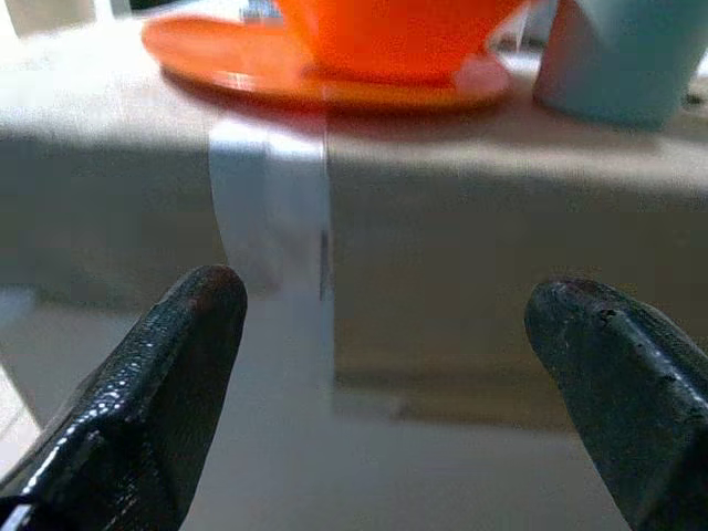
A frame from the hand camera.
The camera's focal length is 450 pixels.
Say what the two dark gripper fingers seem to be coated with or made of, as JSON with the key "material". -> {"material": "rubber"}
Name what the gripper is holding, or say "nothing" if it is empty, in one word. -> Nothing
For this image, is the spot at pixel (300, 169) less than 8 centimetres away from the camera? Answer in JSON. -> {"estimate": false}
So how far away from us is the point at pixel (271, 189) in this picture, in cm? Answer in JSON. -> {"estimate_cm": 18.2}
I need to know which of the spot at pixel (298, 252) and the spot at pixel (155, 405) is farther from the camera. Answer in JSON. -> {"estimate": "spot at pixel (298, 252)"}
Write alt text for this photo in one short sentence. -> Two dark gripper fingers reach towards a table edge with orange dishware and a blue-green container on top.
